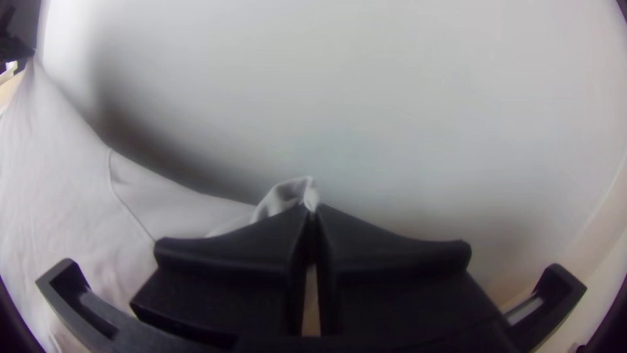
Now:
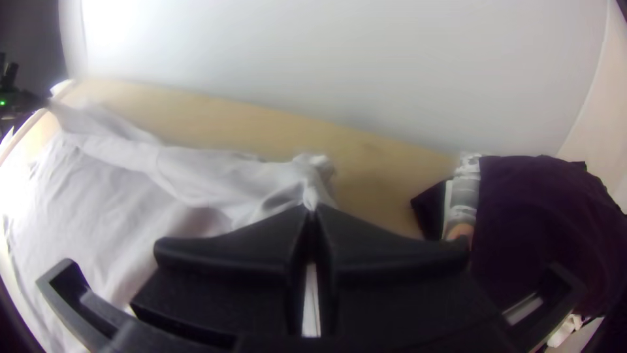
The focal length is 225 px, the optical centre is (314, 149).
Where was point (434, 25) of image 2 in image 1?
[484, 114]
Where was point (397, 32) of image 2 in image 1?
[418, 115]
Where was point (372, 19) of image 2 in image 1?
[377, 79]
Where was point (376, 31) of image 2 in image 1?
[378, 104]
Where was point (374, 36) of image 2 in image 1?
[371, 115]
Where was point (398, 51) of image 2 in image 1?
[407, 151]
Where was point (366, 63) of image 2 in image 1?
[341, 161]
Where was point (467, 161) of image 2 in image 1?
out of view
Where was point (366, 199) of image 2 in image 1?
out of view
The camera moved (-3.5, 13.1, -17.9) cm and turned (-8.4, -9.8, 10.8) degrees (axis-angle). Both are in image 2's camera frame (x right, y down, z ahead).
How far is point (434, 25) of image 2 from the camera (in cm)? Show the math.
In image 1: (484, 114)
Lens distortion: too large to triangulate
Depth ~ 31.0 cm
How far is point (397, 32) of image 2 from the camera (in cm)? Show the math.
In image 1: (418, 115)
Lens distortion: too large to triangulate
Depth ~ 33.7 cm
